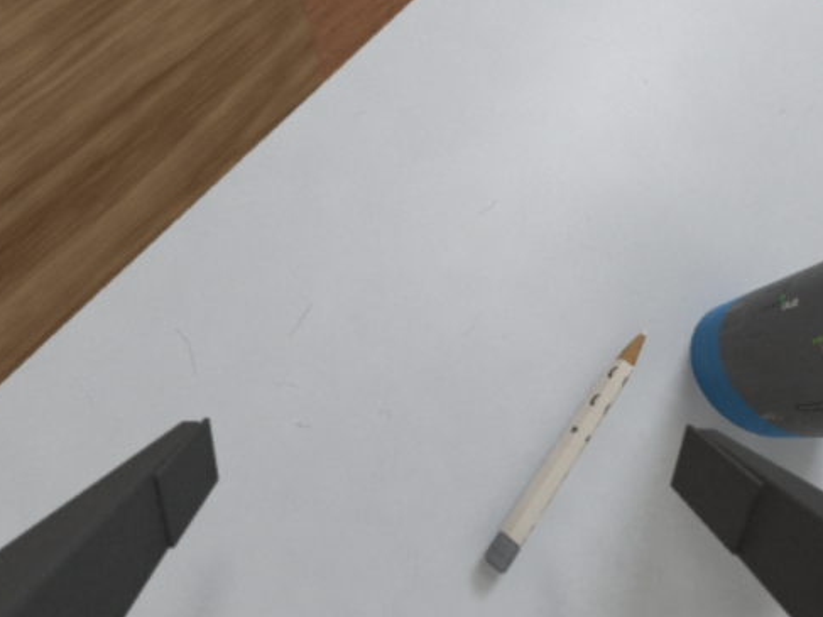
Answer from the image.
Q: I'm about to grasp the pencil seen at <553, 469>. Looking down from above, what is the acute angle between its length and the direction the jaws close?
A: approx. 52°
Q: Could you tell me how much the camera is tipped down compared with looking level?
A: approx. 71°
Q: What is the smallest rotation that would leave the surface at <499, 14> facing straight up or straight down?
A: approx. 0°
